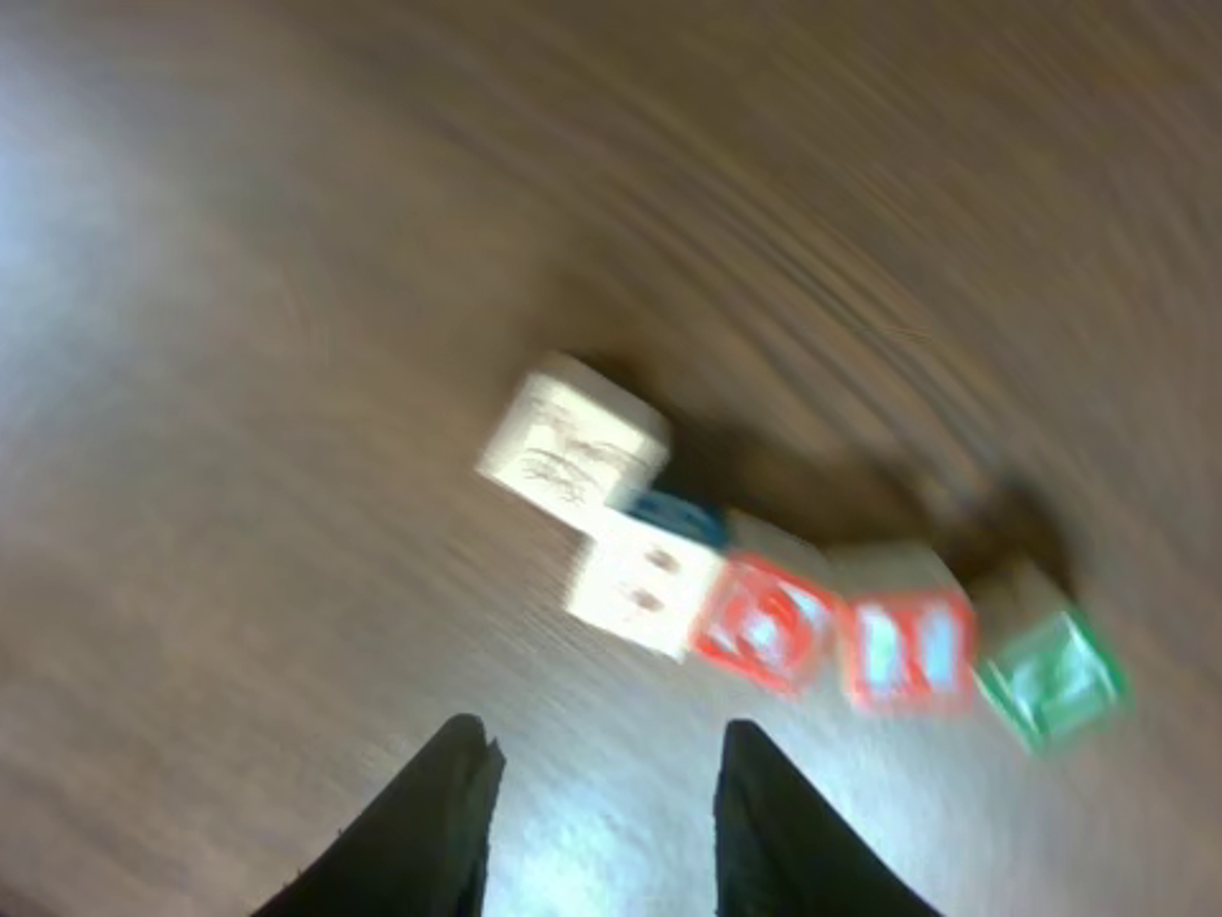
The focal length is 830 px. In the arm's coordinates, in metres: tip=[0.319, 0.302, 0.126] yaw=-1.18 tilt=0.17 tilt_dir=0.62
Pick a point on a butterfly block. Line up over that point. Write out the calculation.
Butterfly block: at (574, 454)
Where the gripper would land: (618, 486)
Gap right in the picture: about -0.010 m
Gap up in the picture: about 0.009 m
Picture right, in the arm's axes = (cos(yaw), sin(yaw)) = (cos(-1.18), sin(-1.18)) = (0.381, -0.925)
Picture up, in the arm's axes = (-sin(yaw), cos(yaw)) = (0.925, 0.381)
Move = gap right * picture right + gap up * picture up = -0.010 * (0.381, -0.925) + 0.009 * (0.925, 0.381) = (0.005, 0.013) m
Target = tip + move = (0.319, 0.302) + (0.005, 0.013) = (0.324, 0.315) m
Distance to move = sqrt(0.005^2 + 0.013^2) = 0.014 m
Lined up to begin with (within 0.02 m)? 0.014 < 0.02, so yes
